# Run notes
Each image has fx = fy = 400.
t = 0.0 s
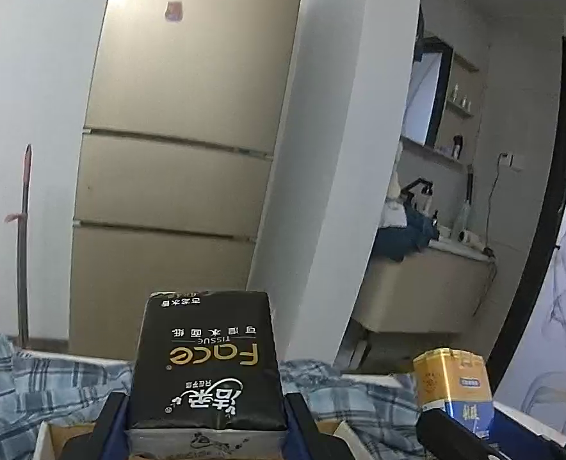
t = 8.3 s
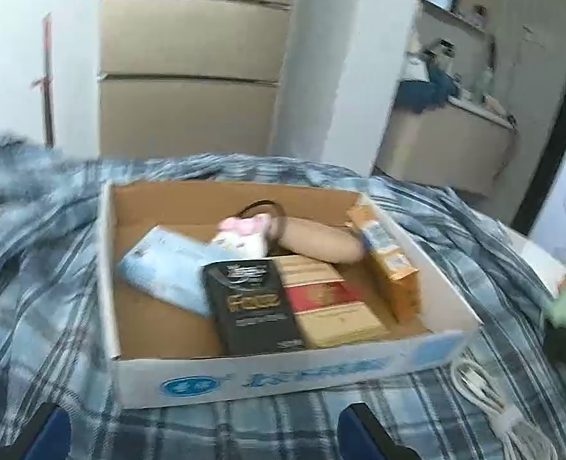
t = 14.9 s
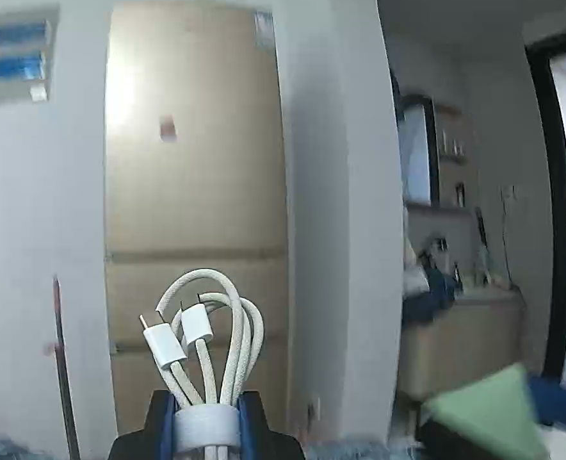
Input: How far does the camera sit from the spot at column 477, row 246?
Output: Depth: 213.1 cm.
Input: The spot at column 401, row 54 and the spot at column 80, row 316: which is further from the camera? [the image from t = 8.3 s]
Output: Farther: the spot at column 401, row 54
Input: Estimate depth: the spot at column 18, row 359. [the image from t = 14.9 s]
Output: Close to 123.8 cm.
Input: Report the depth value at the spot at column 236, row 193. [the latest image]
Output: Close to 110.4 cm.
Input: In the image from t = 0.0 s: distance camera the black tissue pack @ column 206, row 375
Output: That's 10.7 cm.
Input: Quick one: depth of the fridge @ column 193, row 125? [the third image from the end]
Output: I'd say 99.5 cm.
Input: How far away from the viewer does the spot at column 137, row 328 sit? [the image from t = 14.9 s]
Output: It's 97.9 cm away.
